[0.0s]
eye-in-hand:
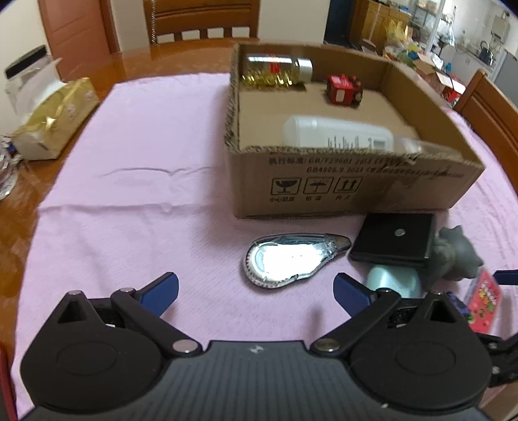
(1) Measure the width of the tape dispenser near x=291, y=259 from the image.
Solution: around 0.04 meters
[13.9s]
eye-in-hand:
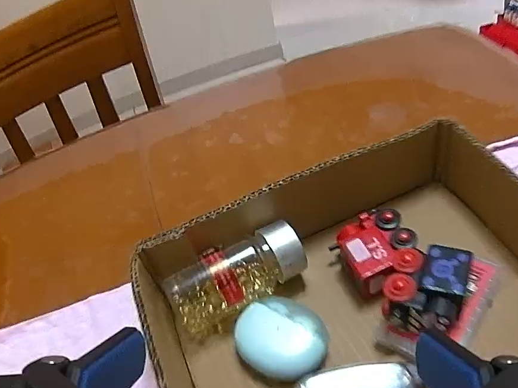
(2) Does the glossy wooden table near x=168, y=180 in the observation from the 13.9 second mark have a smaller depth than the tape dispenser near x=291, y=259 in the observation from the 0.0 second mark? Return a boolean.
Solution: false
